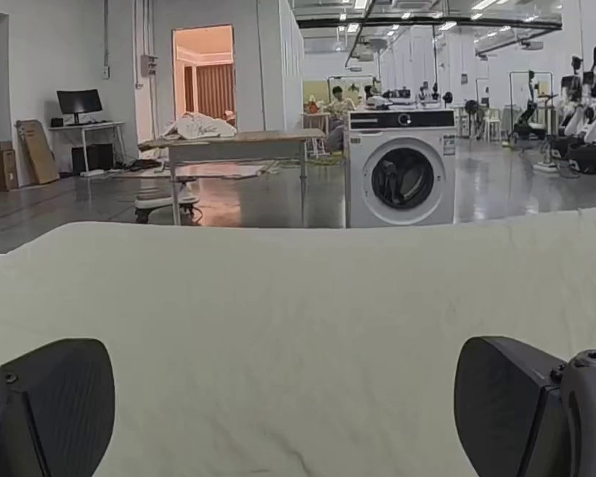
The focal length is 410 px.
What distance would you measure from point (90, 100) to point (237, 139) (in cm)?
453.9

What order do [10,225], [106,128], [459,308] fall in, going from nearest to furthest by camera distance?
[459,308] < [10,225] < [106,128]

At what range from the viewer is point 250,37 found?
6.302 metres

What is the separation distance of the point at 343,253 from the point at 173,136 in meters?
1.549

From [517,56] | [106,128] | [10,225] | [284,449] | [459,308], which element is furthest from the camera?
[517,56]

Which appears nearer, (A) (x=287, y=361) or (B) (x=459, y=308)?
(A) (x=287, y=361)

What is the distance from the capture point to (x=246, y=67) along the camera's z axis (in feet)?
21.223

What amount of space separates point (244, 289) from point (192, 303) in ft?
0.323

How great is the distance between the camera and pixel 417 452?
1.172ft

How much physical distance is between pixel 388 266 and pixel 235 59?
6539mm

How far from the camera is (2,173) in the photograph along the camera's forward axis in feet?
13.876

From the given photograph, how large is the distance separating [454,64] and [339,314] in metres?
8.202

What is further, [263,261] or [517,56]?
[517,56]

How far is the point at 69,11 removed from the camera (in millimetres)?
4998

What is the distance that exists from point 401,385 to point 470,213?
302.5 cm

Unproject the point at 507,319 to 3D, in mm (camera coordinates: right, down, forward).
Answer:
(307, 131, 561)

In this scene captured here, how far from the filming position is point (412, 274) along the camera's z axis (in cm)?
75.0

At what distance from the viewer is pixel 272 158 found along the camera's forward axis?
2.143 metres

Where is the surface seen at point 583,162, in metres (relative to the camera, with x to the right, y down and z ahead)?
(3.389, -0.726, 4.080)

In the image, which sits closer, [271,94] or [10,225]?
[10,225]

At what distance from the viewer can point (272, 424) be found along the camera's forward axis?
0.406 meters

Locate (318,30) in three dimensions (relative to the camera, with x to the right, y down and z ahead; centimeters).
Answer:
(44.6, -422.3, 765.8)

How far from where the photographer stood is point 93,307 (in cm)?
62.3
